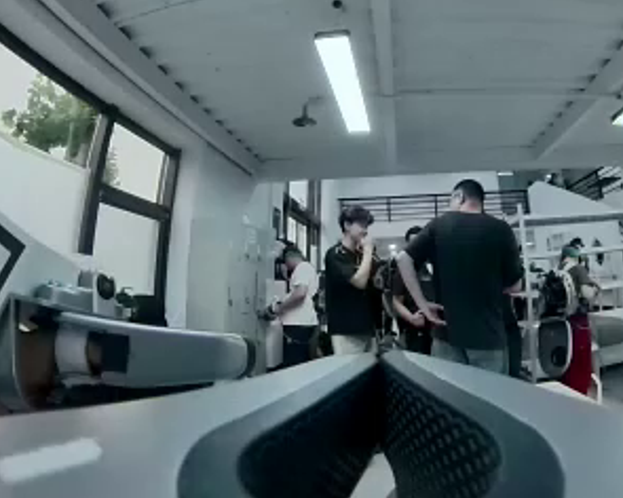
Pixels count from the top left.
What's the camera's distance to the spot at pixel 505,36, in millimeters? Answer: It's 1711 millimeters away.
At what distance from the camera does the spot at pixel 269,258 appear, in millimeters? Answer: Maybe 4113 millimeters.
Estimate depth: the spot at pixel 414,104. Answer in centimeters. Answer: Close to 278.3 centimeters.
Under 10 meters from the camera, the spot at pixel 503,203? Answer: Yes
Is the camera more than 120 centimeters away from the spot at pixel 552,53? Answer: Yes
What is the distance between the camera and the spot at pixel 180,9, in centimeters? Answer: Looks like 177.9 centimeters.
